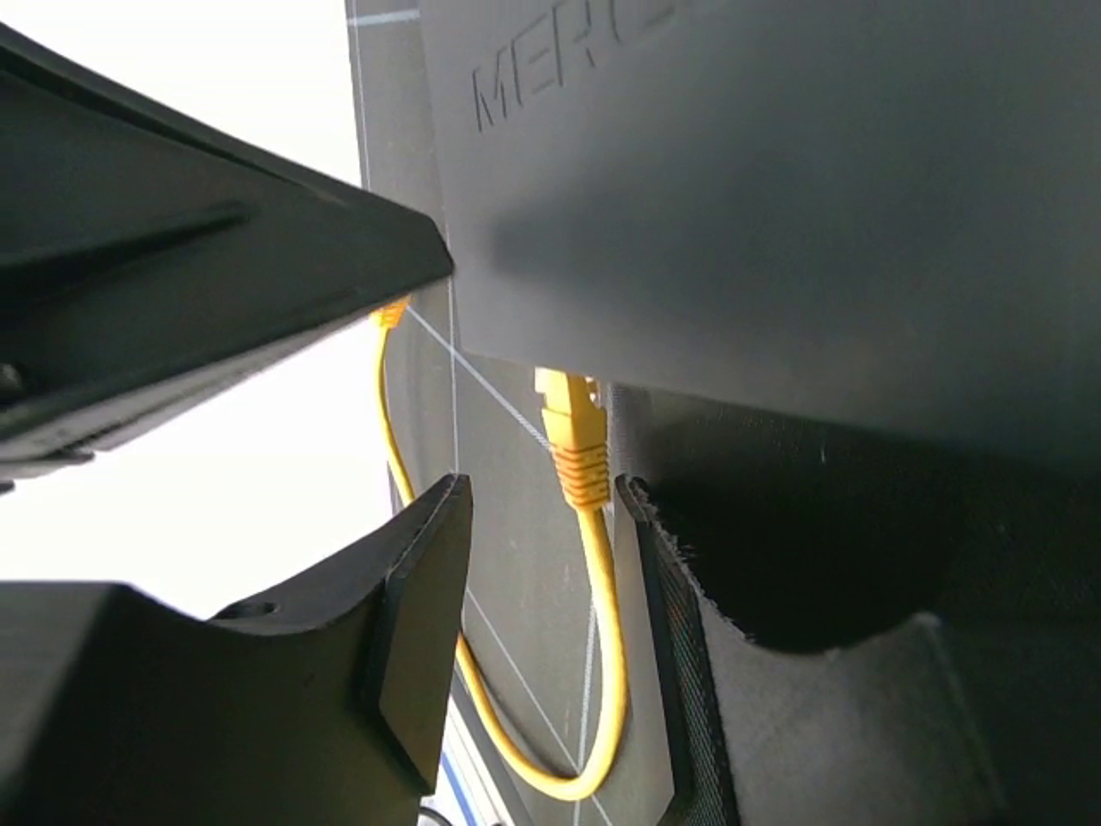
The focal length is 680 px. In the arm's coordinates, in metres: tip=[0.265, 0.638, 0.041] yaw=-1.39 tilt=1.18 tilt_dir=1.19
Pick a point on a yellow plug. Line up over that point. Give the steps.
Yellow plug: at (573, 431)
Where the gripper would land: (574, 486)
Gap right in the picture: about 0.001 m
Gap up in the picture: about 0.014 m
Picture right, in the arm's axes = (cos(yaw), sin(yaw)) = (cos(-1.39), sin(-1.39)) = (0.180, -0.984)
Picture up, in the arm's axes = (-sin(yaw), cos(yaw)) = (0.984, 0.180)
Move = gap right * picture right + gap up * picture up = 0.001 * (0.180, -0.984) + 0.014 * (0.984, 0.180) = (0.014, 0.002) m
Goal = tip + move = (0.265, 0.638) + (0.014, 0.002) = (0.279, 0.640) m
Length of the move = sqrt(0.014^2 + 0.002^2) = 0.014 m
Lined up to begin with (within 0.02 m)? 0.014 < 0.02, so yes
